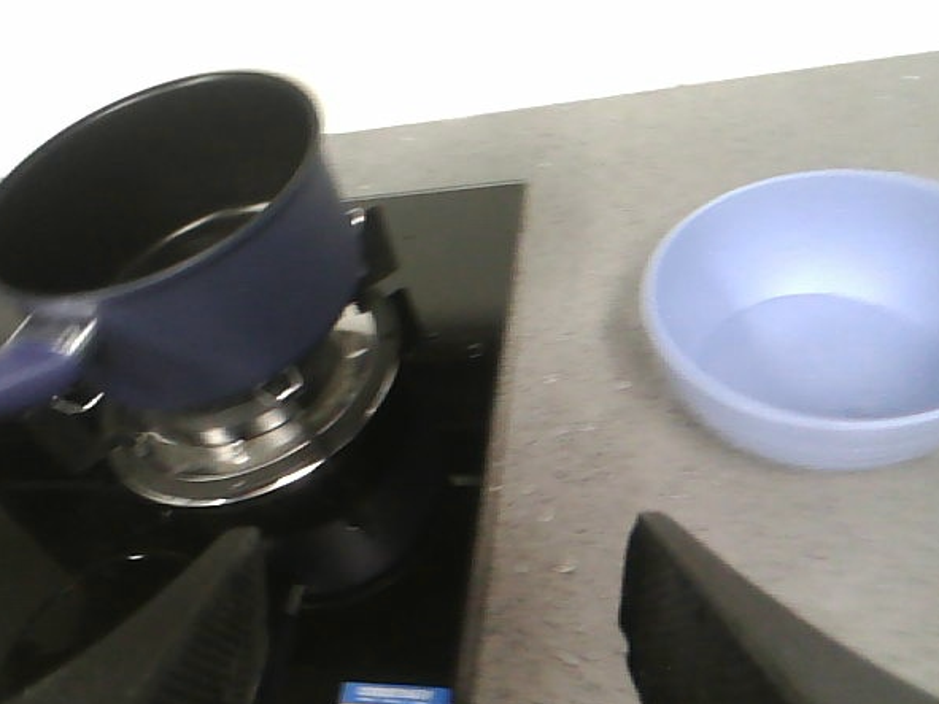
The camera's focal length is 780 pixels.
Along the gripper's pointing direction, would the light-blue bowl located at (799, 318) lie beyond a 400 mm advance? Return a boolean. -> False
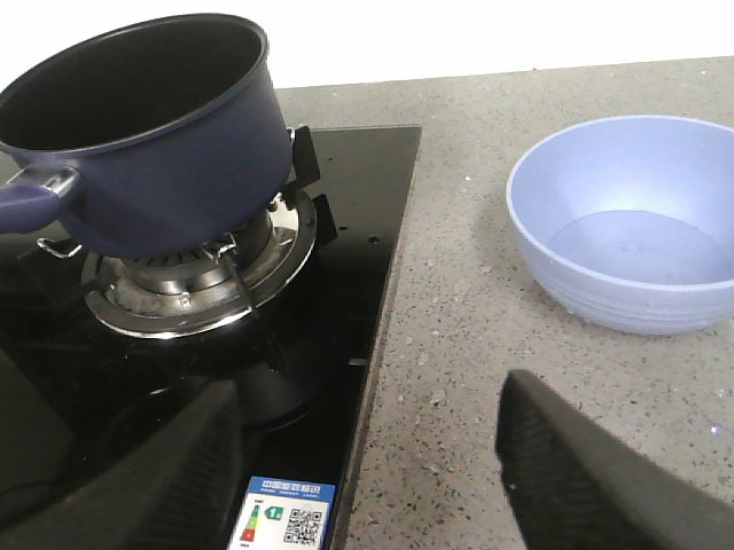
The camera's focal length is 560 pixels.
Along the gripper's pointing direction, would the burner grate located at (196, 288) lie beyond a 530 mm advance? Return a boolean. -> False
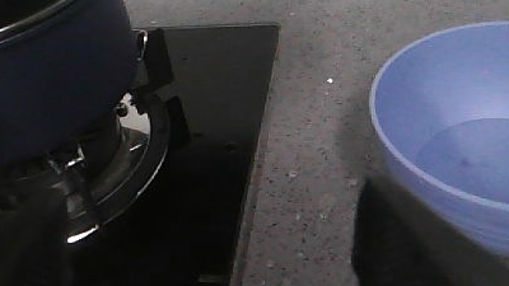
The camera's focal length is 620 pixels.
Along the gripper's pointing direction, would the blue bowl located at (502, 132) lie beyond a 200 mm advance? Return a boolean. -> True
